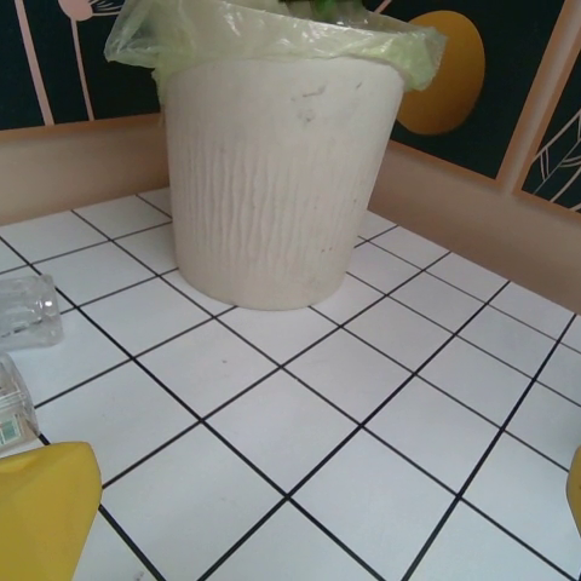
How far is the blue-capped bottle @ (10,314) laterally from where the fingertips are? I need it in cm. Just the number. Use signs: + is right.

-28.0

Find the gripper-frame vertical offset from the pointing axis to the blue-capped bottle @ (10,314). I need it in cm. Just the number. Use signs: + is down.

12.8

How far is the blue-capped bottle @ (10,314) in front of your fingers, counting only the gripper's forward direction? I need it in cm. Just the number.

29.3

